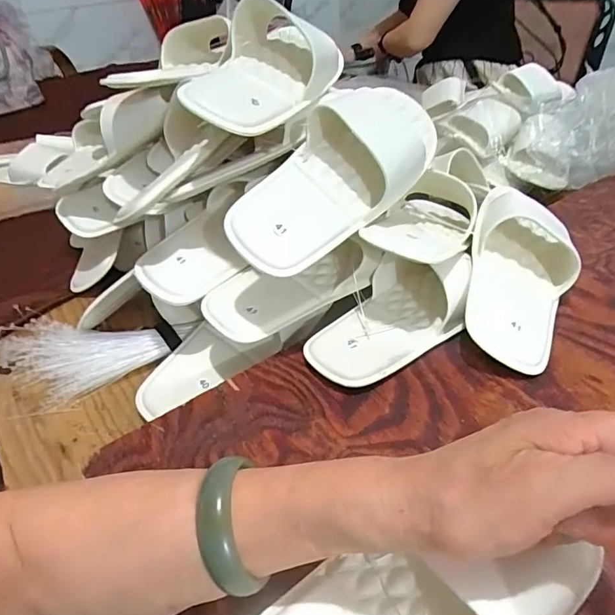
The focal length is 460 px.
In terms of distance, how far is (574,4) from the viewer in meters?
1.57

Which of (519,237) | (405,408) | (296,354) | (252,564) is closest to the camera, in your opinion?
(252,564)

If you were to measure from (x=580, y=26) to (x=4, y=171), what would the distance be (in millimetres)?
1820

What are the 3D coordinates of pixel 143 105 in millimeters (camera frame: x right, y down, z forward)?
(-175, -215, 485)

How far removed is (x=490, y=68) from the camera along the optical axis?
1408mm

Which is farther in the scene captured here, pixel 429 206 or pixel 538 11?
pixel 538 11

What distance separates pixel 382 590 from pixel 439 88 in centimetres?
98.1

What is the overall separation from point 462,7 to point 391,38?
0.718 feet

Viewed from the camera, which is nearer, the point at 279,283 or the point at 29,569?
the point at 29,569

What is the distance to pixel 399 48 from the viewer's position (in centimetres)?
141.6

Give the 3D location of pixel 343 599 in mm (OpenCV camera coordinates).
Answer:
(19, 155, 242)

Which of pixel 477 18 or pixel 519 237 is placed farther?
pixel 477 18

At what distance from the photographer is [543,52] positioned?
1644 millimetres

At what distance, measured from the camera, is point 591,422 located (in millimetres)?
197

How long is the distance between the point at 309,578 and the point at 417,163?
338mm

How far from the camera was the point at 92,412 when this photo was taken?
438 millimetres

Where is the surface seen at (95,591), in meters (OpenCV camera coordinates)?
(-0.104, 0.139, 0.224)

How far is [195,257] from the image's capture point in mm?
444

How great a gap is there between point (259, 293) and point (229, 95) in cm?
17.2

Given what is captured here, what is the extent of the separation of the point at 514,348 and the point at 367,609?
0.753ft

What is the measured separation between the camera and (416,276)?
1.562ft

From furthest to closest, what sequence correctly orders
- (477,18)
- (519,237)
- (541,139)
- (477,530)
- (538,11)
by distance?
(538,11) → (477,18) → (541,139) → (519,237) → (477,530)

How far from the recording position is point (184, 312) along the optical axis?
519 millimetres
